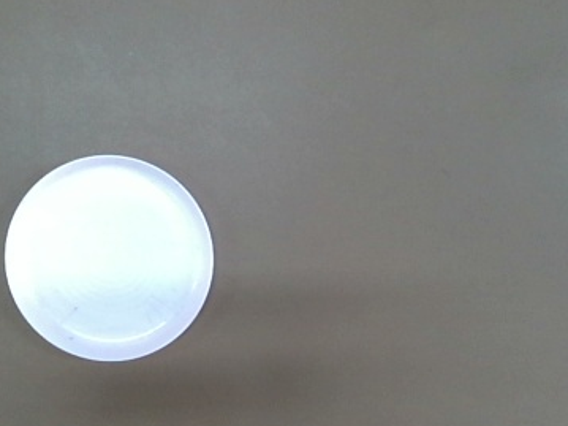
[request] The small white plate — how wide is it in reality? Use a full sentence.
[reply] The real-world width of the small white plate is close to 18.6 cm.
